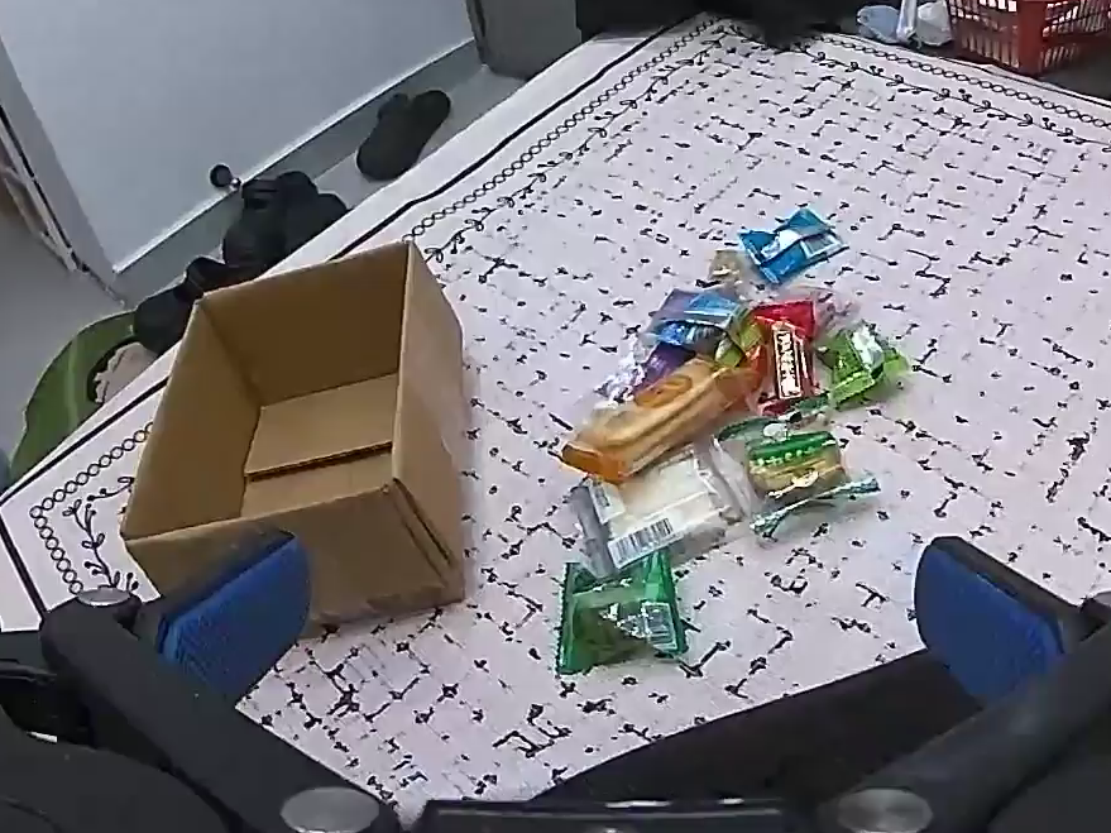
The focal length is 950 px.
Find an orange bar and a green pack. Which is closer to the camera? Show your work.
Orange bar: at (660, 424), depth: about 45.4 cm
Green pack: at (622, 613), depth: about 39.2 cm
Depths: 39.2 < 45.4
Closer: green pack
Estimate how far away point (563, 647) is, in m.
0.40
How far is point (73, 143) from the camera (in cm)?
131.6
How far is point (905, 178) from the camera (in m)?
0.63
